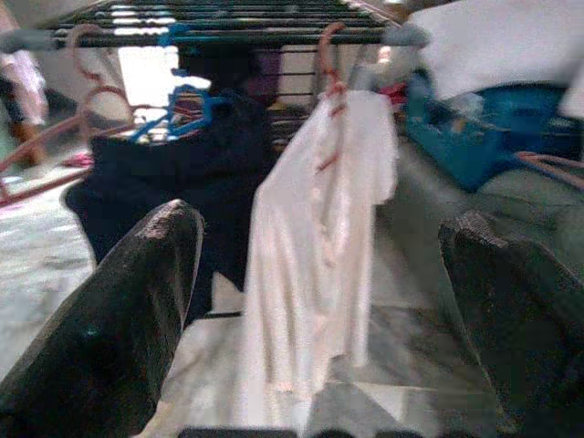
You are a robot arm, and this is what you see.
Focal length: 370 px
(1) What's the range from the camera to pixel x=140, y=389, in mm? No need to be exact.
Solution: The distance between the camera and pixel x=140, y=389 comes out to 68 millimetres.
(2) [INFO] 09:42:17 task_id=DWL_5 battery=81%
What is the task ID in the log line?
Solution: The task ID is DWL_5.
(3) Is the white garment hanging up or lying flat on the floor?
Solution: The white garment is hanging up.
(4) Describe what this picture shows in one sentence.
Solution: Between two dark gripper fingers, a white garment and a dark one hang from hangers on a rack indoors, with a sofa and a blue container in the background.
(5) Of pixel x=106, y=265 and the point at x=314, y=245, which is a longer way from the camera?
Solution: In terms of distance to the camera, between pixel x=106, y=265 and the point at x=314, y=245 the larger belongs to the point at x=314, y=245.
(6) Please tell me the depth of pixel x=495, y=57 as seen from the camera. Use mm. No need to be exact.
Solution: Looking through the camera, pixel x=495, y=57 is about 870 millimetres away.
